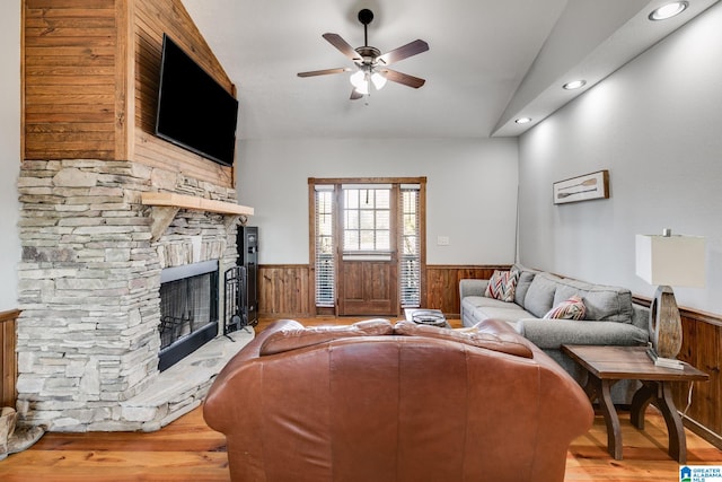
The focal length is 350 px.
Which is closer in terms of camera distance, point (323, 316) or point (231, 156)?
point (231, 156)

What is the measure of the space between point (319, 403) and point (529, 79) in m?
3.99

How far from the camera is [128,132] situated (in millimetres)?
2504

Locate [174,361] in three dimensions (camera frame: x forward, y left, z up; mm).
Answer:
(3094, 1635, -1057)

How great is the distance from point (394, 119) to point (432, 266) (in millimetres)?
2200

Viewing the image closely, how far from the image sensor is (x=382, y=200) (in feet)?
17.4

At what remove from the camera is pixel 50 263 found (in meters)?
2.45

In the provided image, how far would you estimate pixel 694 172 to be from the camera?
7.86 feet

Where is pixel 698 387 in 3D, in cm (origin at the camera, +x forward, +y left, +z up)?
(237, -227, -98)

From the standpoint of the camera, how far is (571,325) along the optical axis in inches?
102

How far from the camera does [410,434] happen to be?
1507mm

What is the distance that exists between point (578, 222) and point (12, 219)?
4.88 m

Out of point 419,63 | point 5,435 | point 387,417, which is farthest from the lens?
point 419,63

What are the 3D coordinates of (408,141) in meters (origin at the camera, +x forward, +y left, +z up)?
(5.29, -0.72, 1.49)

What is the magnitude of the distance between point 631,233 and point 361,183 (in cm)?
333

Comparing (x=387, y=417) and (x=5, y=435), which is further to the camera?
(x=5, y=435)

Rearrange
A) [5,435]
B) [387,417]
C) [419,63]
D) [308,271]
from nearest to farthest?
1. [387,417]
2. [5,435]
3. [419,63]
4. [308,271]

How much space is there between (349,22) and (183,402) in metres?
3.57

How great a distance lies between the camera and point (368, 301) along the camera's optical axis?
17.5 feet

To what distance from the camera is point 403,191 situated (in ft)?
17.4

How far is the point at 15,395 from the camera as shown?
2.43 m

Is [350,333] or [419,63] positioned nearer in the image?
[350,333]

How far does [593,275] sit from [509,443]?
8.64 feet
